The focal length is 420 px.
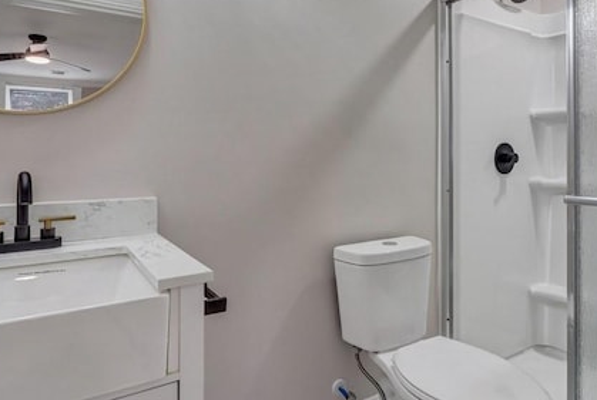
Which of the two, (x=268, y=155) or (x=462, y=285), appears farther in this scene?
(x=462, y=285)

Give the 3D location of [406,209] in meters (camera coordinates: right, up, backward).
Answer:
(0.50, -0.04, -1.92)

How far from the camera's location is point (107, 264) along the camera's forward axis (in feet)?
3.75

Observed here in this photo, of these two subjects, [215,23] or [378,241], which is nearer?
[215,23]

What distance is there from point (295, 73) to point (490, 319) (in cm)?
158

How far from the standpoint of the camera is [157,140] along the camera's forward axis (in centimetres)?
135

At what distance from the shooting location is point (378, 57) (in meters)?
1.77

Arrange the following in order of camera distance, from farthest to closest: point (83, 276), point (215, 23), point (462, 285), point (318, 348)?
point (462, 285) → point (318, 348) → point (215, 23) → point (83, 276)

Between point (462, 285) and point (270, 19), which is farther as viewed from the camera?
point (462, 285)

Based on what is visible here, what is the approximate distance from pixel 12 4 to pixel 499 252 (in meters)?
2.23

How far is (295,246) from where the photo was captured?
164cm

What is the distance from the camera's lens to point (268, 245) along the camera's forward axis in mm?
1583

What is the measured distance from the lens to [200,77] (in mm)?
1397

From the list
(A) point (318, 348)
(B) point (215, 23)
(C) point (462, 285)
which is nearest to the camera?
(B) point (215, 23)

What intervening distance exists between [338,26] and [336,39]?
5cm

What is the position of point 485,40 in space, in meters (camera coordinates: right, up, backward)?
(0.93, 0.80, -1.99)

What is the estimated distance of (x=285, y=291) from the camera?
1636 millimetres

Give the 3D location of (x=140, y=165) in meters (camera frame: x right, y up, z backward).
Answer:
(-0.49, 0.11, -1.33)

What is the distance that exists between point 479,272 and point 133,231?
1619 millimetres

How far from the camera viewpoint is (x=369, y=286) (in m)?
1.59

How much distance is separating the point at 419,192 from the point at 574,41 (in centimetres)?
87

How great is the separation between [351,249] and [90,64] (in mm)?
1079

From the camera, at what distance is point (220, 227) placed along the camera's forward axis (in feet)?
4.87
